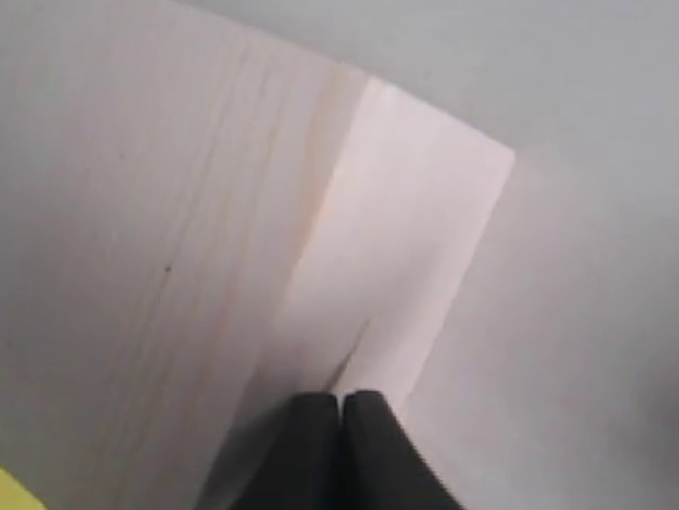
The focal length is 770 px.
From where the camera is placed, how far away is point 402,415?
0.18m

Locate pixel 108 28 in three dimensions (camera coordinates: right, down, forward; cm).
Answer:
(-3.6, -3.5, 11.8)

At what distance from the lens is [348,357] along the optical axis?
0.436 ft

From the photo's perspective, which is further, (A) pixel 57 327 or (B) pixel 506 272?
(B) pixel 506 272

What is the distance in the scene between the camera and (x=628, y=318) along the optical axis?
0.16 meters

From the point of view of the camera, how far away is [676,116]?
15.4 centimetres

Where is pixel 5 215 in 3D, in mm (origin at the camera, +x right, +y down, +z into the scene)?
(-55, -7, 128)

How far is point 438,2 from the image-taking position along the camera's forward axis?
177 mm

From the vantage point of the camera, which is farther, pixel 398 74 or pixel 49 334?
pixel 398 74

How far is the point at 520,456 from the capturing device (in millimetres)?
168

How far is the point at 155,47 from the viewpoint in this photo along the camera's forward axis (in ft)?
0.37

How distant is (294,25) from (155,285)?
0.340ft

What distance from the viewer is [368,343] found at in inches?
5.48

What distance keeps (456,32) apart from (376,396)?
0.317 feet

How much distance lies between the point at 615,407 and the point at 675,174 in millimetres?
48

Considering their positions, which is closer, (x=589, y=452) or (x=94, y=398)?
(x=94, y=398)

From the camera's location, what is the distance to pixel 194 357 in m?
0.11

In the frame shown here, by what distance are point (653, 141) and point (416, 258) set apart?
5.6 centimetres

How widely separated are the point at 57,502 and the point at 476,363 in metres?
0.09

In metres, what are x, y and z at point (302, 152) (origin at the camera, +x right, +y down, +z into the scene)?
(-0.005, -0.014, 0.103)

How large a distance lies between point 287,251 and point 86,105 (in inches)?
1.68
